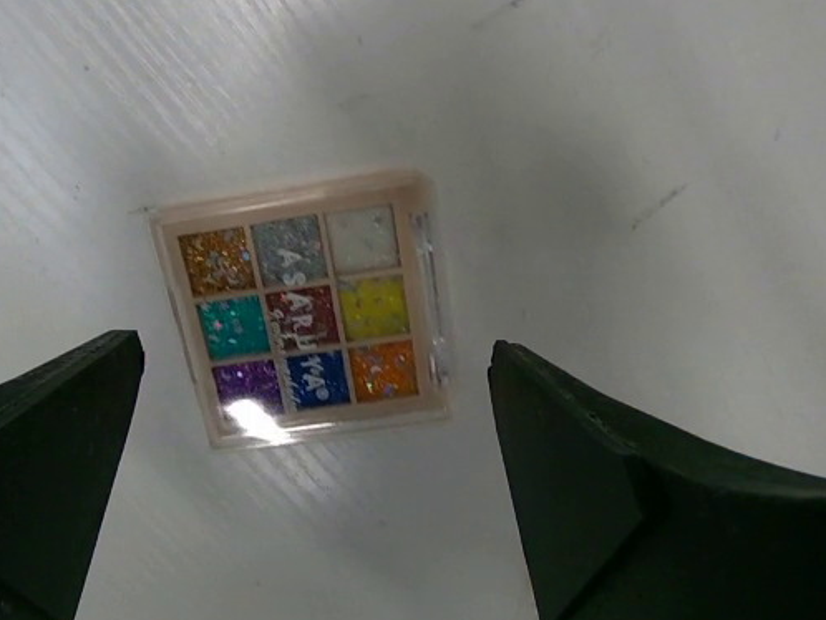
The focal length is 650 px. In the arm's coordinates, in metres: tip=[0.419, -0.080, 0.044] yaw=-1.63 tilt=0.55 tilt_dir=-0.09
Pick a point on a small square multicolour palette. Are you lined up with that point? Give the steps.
Small square multicolour palette: pixel (306, 299)
Spot straight below the gripper: (313, 304)
Error right in the image ≈ -0.002 m
Error up in the image ≈ 0.001 m
Image right, in the arm's axes = (cos(yaw), sin(yaw)) = (cos(-1.63), sin(-1.63)) = (-0.059, -0.998)
Image up, in the arm's axes = (-sin(yaw), cos(yaw)) = (0.998, -0.059)
Move = error right * image right + error up * image up = -0.002 * (-0.059, -0.998) + 0.001 * (0.998, -0.059) = (0.001, 0.002) m
New position = tip + move = (0.419, -0.080) + (0.001, 0.002) = (0.420, -0.078) m
Length of the move = sqrt(0.001^2 + 0.002^2) = 0.002 m
Lined up (within 0.02 m)? 0.002 < 0.02, so yes
